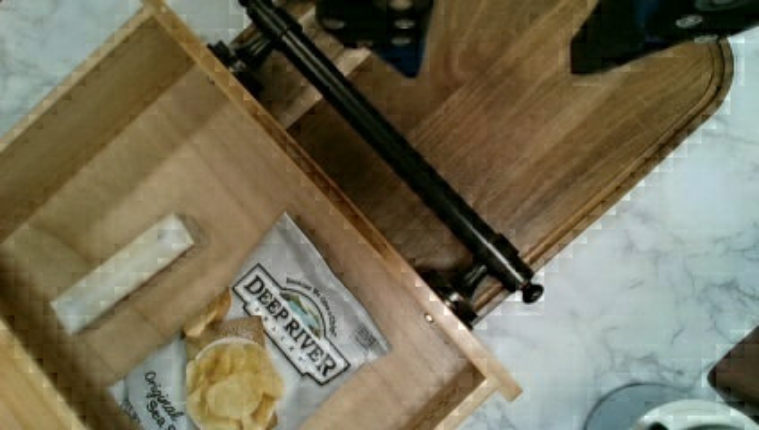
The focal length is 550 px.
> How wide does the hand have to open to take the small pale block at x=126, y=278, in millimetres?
29 millimetres.
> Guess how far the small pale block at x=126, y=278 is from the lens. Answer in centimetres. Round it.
41 centimetres.
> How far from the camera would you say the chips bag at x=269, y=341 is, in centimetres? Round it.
40 centimetres.
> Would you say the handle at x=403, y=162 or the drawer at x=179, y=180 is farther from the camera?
The drawer.
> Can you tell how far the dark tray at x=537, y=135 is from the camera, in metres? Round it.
0.45 metres.
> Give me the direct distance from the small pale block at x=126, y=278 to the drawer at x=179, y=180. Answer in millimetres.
89 millimetres.
